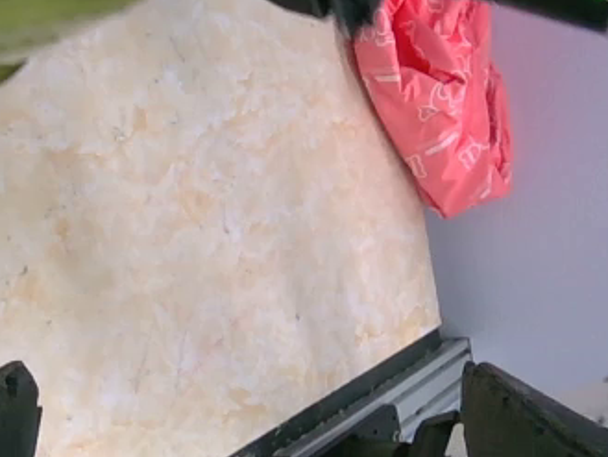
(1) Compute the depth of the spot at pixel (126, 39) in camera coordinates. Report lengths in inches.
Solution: 21.3 inches
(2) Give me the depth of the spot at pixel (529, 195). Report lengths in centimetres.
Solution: 88.8 centimetres
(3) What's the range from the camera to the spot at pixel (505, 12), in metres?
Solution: 0.874 metres
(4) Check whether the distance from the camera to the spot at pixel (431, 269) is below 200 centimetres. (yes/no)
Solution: yes
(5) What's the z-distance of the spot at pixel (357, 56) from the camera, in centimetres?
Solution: 78.0 centimetres
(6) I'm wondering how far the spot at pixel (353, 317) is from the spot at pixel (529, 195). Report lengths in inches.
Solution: 11.4 inches
